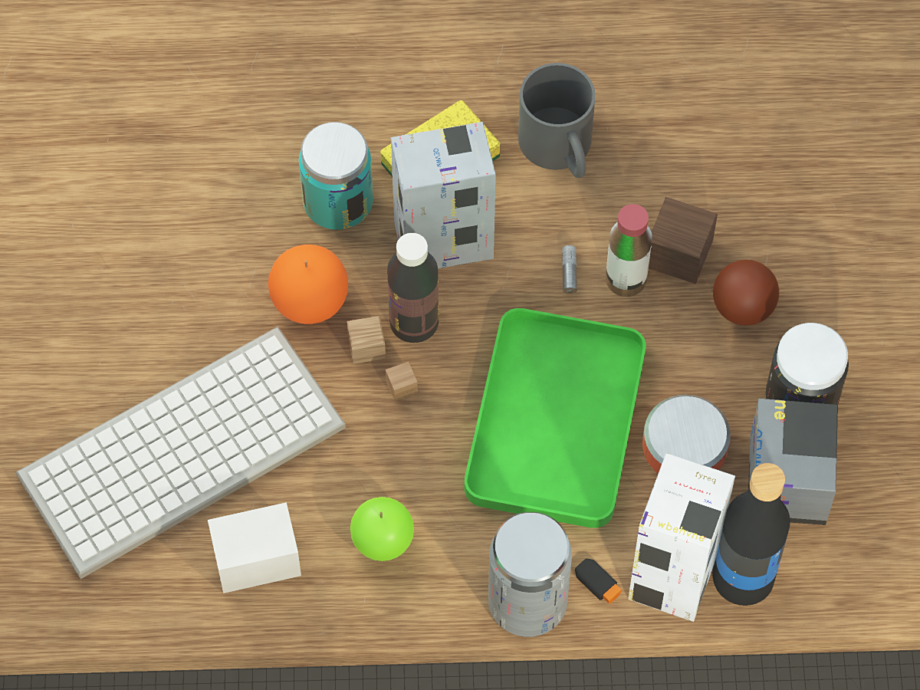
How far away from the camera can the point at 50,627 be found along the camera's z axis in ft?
8.43

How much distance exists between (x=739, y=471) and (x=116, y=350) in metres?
0.64

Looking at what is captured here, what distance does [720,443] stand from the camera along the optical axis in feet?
8.60

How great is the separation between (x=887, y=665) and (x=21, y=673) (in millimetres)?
1220

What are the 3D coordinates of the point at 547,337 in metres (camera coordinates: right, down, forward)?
(0.088, -0.007, 2.711)

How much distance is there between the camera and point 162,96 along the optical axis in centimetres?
284.6

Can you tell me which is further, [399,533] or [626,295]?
[626,295]

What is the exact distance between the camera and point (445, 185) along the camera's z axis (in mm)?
2604

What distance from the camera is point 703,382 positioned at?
2691 mm

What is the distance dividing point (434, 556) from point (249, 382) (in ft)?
0.85

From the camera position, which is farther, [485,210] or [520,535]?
[485,210]

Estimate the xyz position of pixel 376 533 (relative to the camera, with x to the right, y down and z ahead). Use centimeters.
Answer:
(-8.0, 18.0, 255.7)

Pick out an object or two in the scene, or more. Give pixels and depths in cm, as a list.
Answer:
- ball (746, 292): 266.7 cm
- jar (336, 175): 268.0 cm

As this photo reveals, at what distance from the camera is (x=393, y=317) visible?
2.68 m

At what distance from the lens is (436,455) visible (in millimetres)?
2654

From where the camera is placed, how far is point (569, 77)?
109.41 inches

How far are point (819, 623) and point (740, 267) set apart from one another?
0.37m
